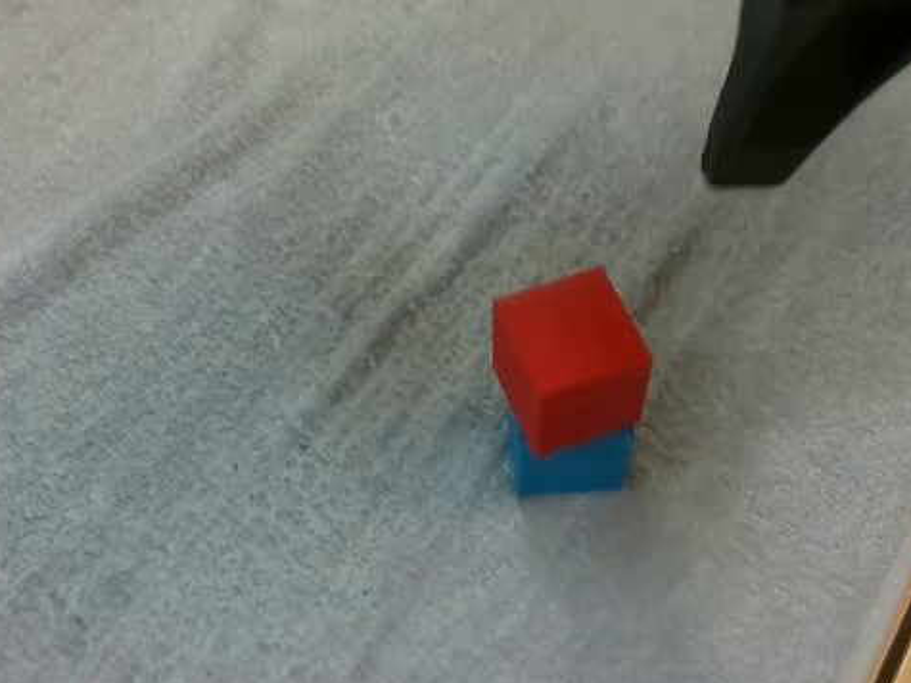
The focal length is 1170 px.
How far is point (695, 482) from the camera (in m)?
0.466
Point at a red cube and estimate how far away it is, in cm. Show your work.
Pixel: (572, 359)
Edges: (547, 285), (597, 438)
Apparent size = sqrt((597 - 547)^2 + (438 - 285)^2) = 161 px
True size: about 5.6 cm
Distance = focal length * true size / apparent size = 1170 * 5.6 / 161 = 40.7 cm
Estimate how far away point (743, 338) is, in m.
0.511
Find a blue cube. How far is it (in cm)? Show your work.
Pixel: (572, 465)
Edges: (510, 454), (628, 469)
Apparent size = sqrt((628 - 510)^2 + (469 - 454)^2) = 119 px
True size: about 4.6 cm
Distance = focal length * true size / apparent size = 1170 * 4.6 / 119 = 45.2 cm
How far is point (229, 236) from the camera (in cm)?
54.7
